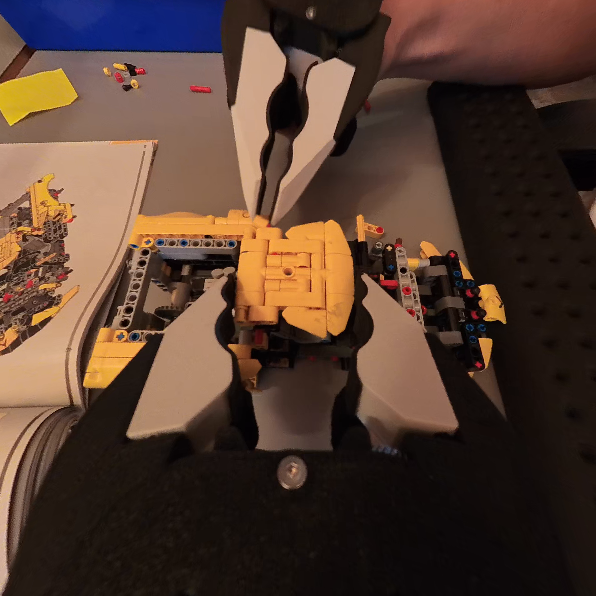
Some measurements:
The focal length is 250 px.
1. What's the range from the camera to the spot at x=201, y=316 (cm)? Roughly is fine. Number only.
10
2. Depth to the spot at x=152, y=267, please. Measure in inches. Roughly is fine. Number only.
7
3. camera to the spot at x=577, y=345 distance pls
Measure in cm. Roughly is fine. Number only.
16
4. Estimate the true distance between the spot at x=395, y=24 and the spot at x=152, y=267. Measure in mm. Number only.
275
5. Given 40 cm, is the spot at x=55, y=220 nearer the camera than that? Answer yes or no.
yes
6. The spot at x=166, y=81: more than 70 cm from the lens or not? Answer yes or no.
no
